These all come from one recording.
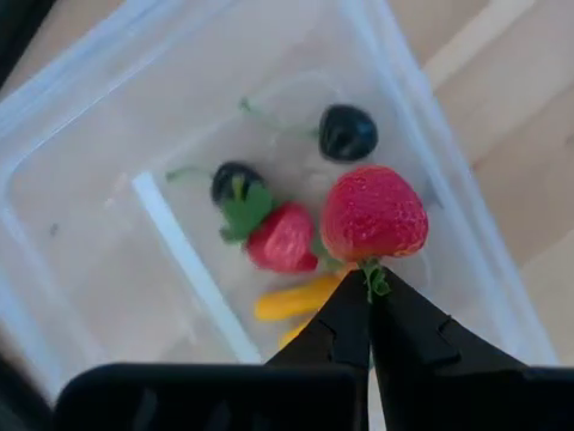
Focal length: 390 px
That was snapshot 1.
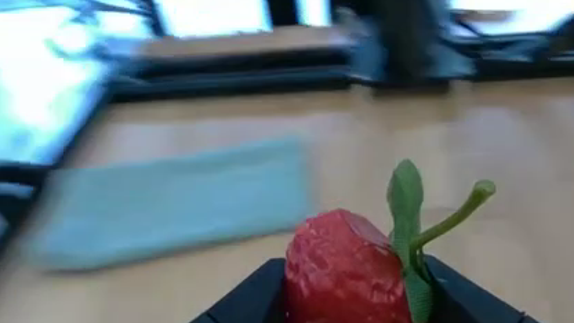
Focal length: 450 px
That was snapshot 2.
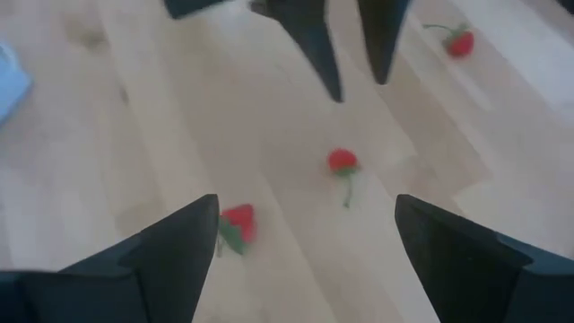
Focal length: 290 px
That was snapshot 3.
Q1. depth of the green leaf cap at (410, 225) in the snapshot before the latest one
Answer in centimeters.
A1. 8.9cm.

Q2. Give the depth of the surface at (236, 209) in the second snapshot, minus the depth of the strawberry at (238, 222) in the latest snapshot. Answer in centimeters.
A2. 16.1cm.

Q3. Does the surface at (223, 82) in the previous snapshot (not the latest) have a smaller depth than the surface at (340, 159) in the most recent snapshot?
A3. No.

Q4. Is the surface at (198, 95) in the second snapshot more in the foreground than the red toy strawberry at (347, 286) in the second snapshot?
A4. No.

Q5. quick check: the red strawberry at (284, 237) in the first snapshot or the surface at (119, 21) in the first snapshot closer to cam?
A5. The red strawberry at (284, 237) in the first snapshot.

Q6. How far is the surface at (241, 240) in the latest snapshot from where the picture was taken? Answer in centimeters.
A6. 23.6cm.

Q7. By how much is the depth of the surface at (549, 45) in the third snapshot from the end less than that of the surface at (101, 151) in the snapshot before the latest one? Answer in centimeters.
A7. 35.3cm.

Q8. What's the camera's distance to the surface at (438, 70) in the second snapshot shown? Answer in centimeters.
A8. 48.3cm.

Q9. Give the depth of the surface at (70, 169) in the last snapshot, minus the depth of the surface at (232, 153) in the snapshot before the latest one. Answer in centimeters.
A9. -15.9cm.

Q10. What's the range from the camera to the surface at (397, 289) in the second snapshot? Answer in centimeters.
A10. 8.2cm.

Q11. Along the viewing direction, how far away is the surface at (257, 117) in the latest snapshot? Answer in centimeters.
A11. 29.6cm.

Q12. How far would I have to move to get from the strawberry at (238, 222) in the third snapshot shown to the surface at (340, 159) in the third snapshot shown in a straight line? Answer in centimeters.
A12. 10.6cm.

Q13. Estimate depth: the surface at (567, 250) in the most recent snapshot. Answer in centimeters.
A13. 23.9cm.

